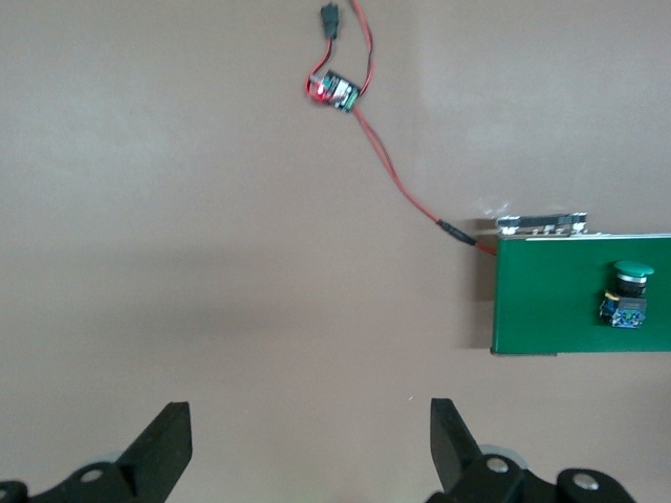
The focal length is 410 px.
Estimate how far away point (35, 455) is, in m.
0.639
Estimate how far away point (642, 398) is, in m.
0.599
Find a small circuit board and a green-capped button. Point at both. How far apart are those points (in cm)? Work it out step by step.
Small circuit board: at (337, 91), depth: about 51.8 cm
Green-capped button: at (634, 269), depth: about 48.6 cm
Difference across the image: about 42.5 cm
Depth difference = 51.8 - 48.6 = 3.2 cm
Total distance = sqrt(difference across the image^2 + depth difference^2) = sqrt(42.5^2 + 3.2^2) = 42.6 cm
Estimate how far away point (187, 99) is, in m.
0.533
